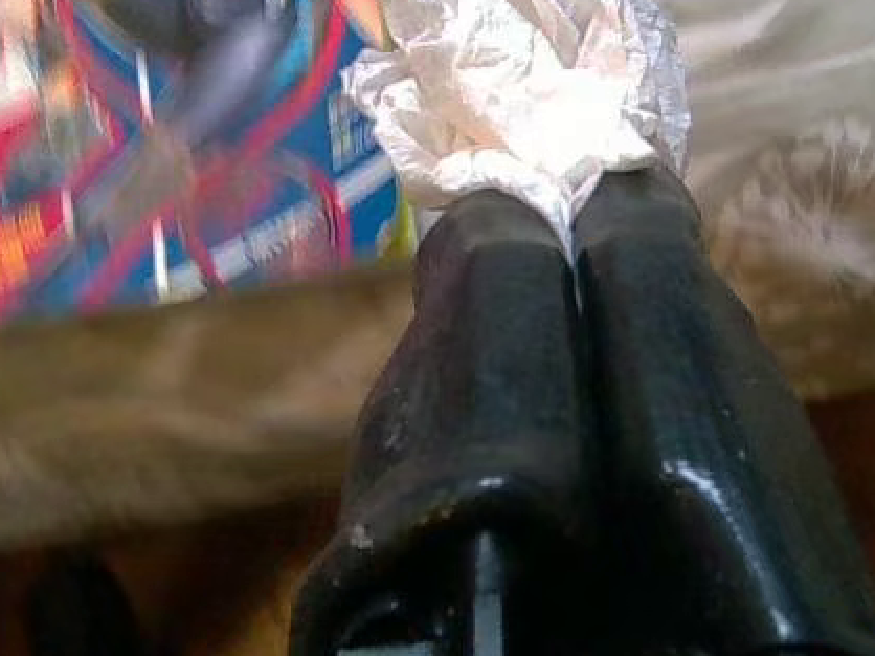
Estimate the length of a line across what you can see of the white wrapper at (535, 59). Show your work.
True size ≈ 4.6 cm
Edge pixels: (349, 72), (677, 50)
Apparent size = √((677 − 349)² + (72 − 50)²) = 329 px
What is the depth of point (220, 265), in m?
0.23
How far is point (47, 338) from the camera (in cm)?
25.6
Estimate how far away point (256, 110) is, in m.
0.23
